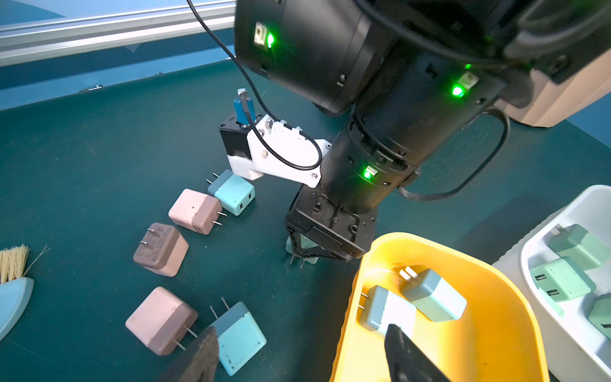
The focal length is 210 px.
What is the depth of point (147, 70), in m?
0.389
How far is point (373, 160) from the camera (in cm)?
12.4
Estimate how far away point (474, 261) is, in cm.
20.8
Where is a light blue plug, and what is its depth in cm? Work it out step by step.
Location: (240, 336)
Opposite edges: (220, 316), (250, 358)
Size in pixels = √((250 − 220)² + (358 − 316)²) = 52 px
Physical size ≈ 4.3 cm
Depth = focal length × physical size / size in pixels = 210 × 4.3 / 52 = 17.4 cm
